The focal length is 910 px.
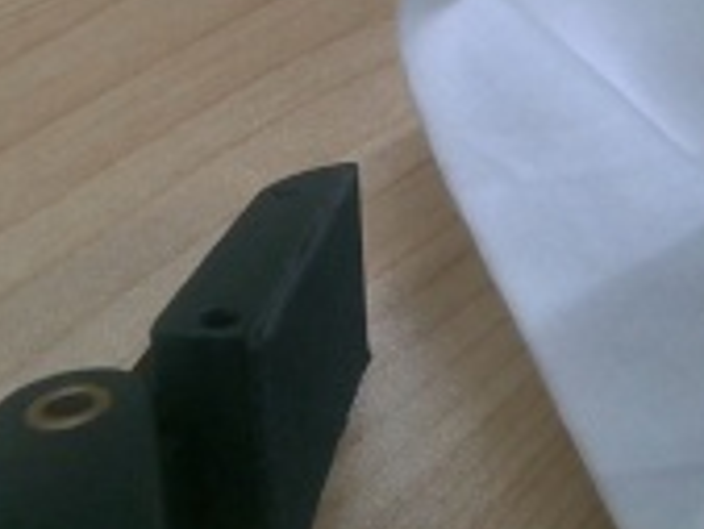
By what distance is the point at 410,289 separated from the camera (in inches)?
5.05

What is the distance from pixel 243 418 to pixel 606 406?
0.048 meters

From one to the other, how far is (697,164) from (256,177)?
0.208 ft

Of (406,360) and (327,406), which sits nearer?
(327,406)

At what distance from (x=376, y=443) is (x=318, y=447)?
0.036 m

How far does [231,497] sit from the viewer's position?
0.243ft

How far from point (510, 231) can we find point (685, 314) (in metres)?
0.024

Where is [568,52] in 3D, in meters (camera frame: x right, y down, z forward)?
(0.033, -0.032, 0.133)

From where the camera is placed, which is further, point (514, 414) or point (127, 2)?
point (127, 2)

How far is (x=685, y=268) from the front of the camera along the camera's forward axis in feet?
0.366

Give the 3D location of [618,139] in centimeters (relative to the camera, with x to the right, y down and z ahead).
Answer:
(3.8, -1.8, 12.3)

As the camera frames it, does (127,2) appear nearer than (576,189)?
No

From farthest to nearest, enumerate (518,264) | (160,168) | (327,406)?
(160,168) > (518,264) > (327,406)

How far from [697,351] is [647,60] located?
0.167ft

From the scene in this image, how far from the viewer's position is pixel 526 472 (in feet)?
0.391

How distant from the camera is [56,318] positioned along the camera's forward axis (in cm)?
12.4

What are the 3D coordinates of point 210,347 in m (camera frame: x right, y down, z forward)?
(-0.010, 0.006, 0.070)

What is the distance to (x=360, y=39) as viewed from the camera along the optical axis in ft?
0.471

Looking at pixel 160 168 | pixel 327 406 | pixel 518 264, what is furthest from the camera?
pixel 160 168

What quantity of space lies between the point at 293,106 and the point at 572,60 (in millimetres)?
43

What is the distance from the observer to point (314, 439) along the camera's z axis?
84mm

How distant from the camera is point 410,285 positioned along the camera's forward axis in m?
0.128

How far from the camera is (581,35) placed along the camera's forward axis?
136 mm
